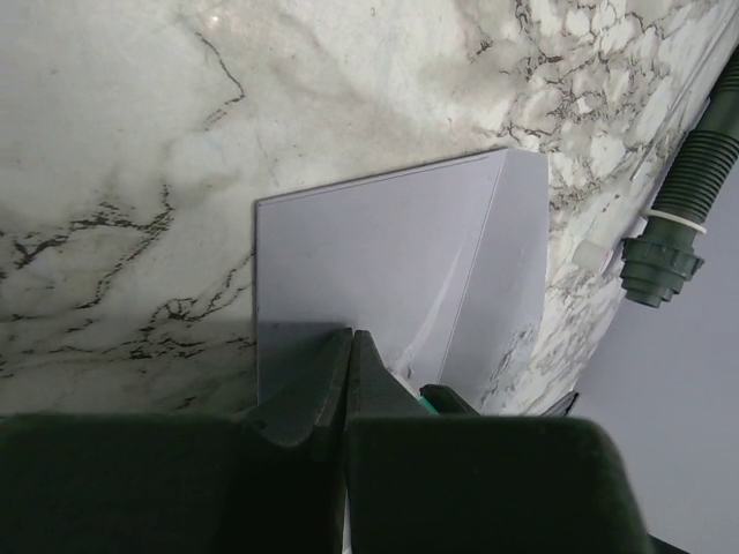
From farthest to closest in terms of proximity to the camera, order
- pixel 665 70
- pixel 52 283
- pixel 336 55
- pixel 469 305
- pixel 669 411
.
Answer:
pixel 669 411 → pixel 665 70 → pixel 469 305 → pixel 336 55 → pixel 52 283

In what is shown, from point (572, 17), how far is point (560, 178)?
8.5 centimetres

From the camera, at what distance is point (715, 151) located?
1.329 feet

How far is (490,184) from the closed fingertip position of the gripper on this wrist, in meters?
0.083

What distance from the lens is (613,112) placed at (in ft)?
0.817

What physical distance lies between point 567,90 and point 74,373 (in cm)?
20.3

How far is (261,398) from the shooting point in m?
0.133

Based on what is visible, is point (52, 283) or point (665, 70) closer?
point (52, 283)

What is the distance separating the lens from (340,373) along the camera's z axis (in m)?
0.104

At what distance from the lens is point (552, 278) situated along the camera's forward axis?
31.8 centimetres

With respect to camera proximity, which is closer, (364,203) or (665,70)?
(364,203)

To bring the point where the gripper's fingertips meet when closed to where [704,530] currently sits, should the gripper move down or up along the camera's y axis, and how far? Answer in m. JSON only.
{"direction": "down", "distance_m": 0.341}

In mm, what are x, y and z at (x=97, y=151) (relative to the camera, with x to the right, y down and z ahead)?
(-45, -21, 73)

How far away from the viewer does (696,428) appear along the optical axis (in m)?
0.650

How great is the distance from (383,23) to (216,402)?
105 mm

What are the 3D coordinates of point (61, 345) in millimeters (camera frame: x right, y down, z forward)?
(-59, 12, 84)

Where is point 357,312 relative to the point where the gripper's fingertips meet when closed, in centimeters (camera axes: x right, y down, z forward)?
(0.1, -0.9, 0.1)

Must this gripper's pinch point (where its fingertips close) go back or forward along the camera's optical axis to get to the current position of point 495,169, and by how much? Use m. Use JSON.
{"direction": "forward", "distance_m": 0.027}

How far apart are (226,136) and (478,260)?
0.135m

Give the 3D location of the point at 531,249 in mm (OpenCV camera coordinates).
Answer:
(72, -15, 207)

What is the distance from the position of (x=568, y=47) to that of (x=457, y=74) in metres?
0.074

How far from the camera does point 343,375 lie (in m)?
0.104

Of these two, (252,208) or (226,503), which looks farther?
(252,208)

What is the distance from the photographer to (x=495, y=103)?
15.5cm

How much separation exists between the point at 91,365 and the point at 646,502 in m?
0.838

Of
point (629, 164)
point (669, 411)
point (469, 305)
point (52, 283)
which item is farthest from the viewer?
point (669, 411)

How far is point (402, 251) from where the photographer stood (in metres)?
0.154
